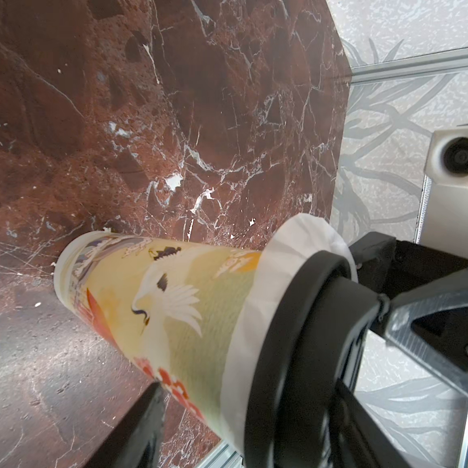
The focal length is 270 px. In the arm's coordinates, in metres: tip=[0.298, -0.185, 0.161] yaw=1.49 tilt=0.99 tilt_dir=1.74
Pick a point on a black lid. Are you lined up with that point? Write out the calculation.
Black lid: pixel (306, 357)
Spot straight below the gripper: (88, 311)
Offset right in the image ≈ 0.001 m
Offset up in the image ≈ 0.023 m (measured in the arm's xy plane; from this camera angle, the point appears below the landing spot)
Image right, in the arm's axes = (cos(yaw), sin(yaw)) = (cos(1.49), sin(1.49)) = (0.081, 0.997)
Image up, in the arm's axes = (-sin(yaw), cos(yaw)) = (-0.997, 0.081)
Move = offset right × image right + offset up × image up = 0.001 × (0.081, 0.997) + 0.023 × (-0.997, 0.081) = (-0.023, 0.003) m
New position = tip + move = (0.298, -0.185) + (-0.023, 0.003) = (0.275, -0.182) m
Distance to move = √((-0.023)² + 0.003²) = 0.023 m
Lined up (within 0.02 m)? 0.023 ≥ 0.02, so no
